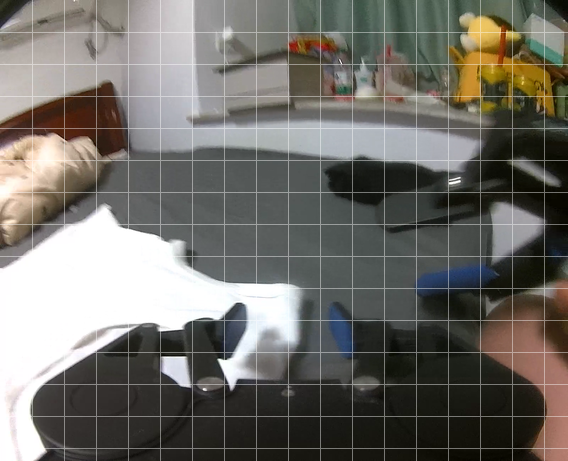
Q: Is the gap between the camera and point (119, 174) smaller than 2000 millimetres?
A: yes
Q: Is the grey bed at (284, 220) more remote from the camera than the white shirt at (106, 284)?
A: yes
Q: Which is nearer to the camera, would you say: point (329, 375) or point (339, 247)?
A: point (329, 375)
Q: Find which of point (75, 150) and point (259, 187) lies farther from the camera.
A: point (75, 150)
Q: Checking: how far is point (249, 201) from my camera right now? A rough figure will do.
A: 433 millimetres
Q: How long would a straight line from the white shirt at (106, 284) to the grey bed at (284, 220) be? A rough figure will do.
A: 243 millimetres
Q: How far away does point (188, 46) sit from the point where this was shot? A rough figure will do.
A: 814 millimetres
